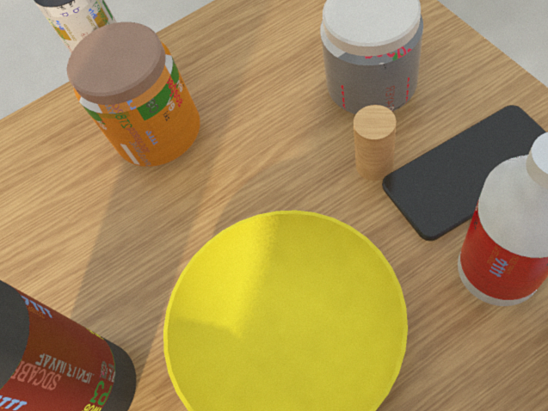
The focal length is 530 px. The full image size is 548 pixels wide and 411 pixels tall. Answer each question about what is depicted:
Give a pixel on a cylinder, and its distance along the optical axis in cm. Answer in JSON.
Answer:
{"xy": [374, 142], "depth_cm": 42.3}

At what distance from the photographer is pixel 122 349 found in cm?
43.8

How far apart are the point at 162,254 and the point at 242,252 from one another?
3.16 inches

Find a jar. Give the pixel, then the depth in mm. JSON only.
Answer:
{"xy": [372, 51], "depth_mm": 433}

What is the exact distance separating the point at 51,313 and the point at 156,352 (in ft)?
0.398

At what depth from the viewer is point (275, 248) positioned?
17.53 inches

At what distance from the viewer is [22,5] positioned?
1.818 m

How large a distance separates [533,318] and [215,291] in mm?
248

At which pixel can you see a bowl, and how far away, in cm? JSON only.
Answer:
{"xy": [286, 319], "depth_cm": 42.7}

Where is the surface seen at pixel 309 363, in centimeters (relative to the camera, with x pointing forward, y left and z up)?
(40.8, -2.7, -12.1)

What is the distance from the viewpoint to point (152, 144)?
0.489 metres

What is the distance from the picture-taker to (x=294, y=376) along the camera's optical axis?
40.5 centimetres

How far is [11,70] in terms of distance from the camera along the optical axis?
1678 millimetres

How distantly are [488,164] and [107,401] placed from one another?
35.7cm

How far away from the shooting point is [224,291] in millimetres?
439

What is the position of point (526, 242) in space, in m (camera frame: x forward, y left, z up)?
(0.308, -0.148, -0.021)

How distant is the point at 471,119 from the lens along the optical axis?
48.9 cm
